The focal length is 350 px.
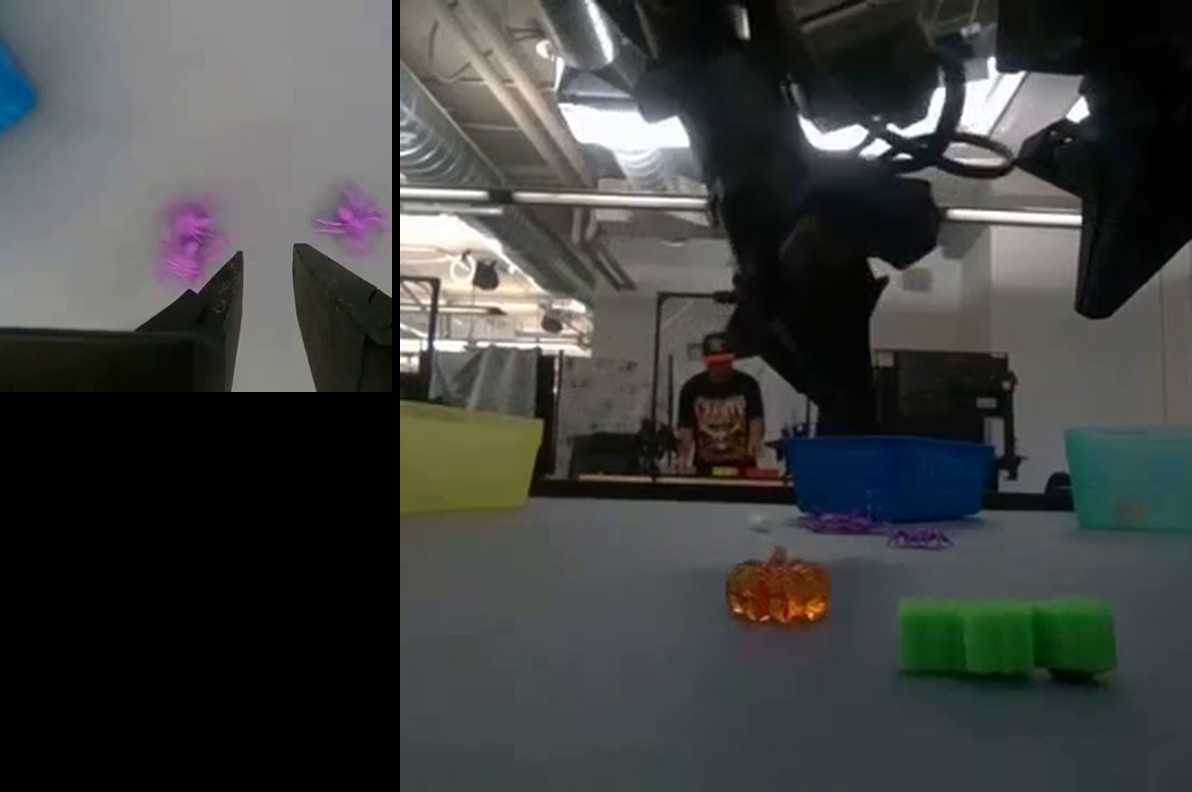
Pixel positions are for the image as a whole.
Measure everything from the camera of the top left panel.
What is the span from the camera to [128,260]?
0.531 feet

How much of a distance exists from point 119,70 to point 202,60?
39mm

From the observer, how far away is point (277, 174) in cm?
15.9

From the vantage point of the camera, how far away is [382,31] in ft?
0.520

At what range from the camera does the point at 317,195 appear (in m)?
0.157

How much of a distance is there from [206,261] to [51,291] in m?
0.071

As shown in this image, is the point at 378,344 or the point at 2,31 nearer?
the point at 378,344

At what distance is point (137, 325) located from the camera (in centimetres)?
16.0

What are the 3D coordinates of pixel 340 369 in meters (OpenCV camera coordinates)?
(0.028, 0.033, 0.064)

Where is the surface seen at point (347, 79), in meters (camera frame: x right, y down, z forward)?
(0.071, -0.055, 0.159)

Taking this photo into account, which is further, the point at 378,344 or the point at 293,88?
the point at 293,88

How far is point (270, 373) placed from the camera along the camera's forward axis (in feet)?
0.506

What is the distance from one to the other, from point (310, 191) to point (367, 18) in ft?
0.283

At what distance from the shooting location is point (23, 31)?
17.2cm

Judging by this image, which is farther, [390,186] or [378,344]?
[390,186]

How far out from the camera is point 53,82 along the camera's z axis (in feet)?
0.556

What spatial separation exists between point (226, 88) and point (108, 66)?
0.056 m
